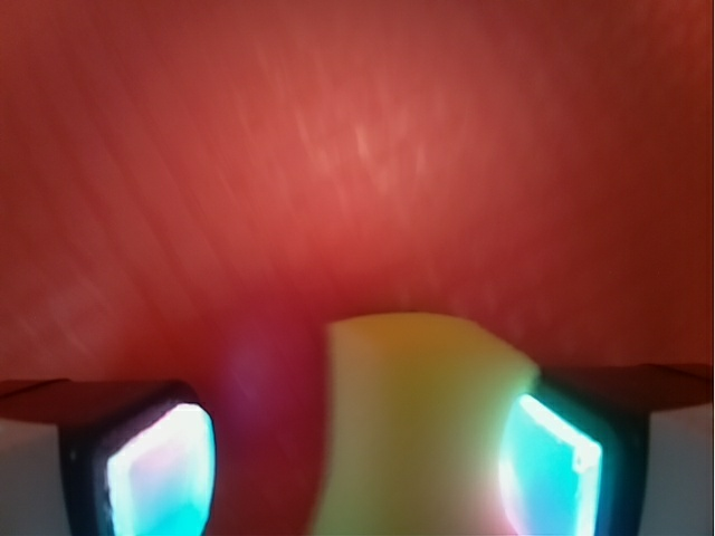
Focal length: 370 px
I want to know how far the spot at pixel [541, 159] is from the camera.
It's 7.6 centimeters away.
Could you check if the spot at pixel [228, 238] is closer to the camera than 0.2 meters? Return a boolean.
True
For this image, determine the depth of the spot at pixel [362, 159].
Roughly 7.6 centimeters.
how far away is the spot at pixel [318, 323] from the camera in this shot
Close to 7.8 centimeters.
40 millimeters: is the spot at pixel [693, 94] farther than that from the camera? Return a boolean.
True
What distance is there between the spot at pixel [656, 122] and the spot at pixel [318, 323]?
Best guess: 8.8 centimeters.
